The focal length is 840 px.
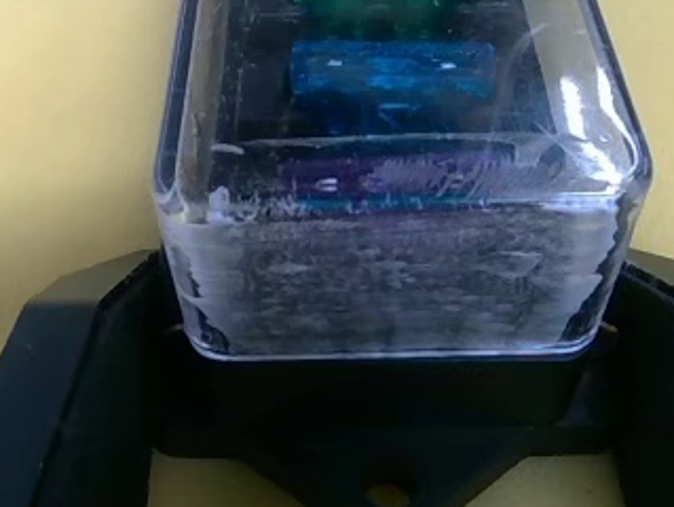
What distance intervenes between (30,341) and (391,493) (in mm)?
37

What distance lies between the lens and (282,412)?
0.264ft

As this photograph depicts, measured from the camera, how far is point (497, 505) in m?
0.090

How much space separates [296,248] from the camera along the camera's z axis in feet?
0.214

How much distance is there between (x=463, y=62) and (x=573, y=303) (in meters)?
0.023

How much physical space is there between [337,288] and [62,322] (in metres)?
0.023

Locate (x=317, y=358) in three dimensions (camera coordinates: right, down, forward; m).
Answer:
(-0.002, 0.009, 0.076)

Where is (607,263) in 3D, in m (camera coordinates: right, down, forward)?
(0.021, 0.001, 0.067)

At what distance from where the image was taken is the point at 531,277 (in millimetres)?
68

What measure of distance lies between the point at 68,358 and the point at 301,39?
0.037 metres

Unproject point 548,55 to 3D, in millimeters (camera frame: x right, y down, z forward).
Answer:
(19, -18, 76)

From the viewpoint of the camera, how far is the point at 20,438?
60 millimetres

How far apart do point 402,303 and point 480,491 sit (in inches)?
0.95

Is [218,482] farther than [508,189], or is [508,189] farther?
[218,482]

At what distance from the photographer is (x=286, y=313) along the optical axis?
71mm

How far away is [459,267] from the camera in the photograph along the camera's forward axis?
68 millimetres

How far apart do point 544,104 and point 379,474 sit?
0.038m

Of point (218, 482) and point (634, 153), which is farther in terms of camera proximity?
point (218, 482)

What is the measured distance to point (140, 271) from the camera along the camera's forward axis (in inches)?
3.22

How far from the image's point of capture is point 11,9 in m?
0.135
